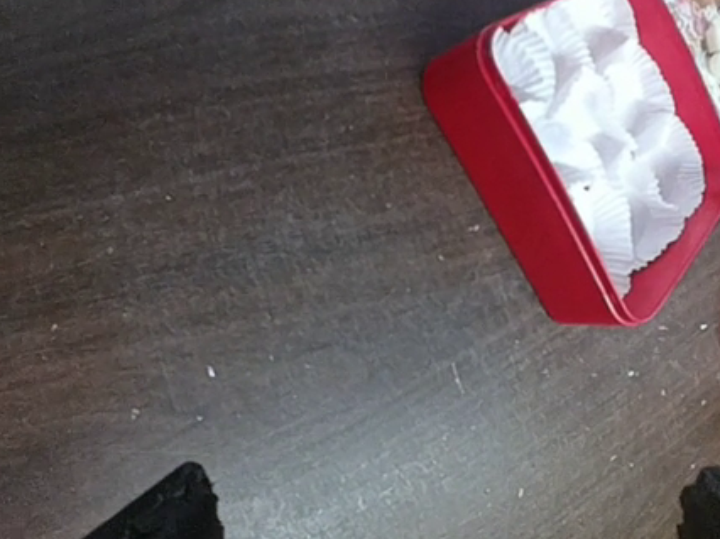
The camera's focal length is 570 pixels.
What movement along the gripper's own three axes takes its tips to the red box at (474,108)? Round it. The red box at (474,108) is 0 inches right, 1 inch up and 9 inches forward.
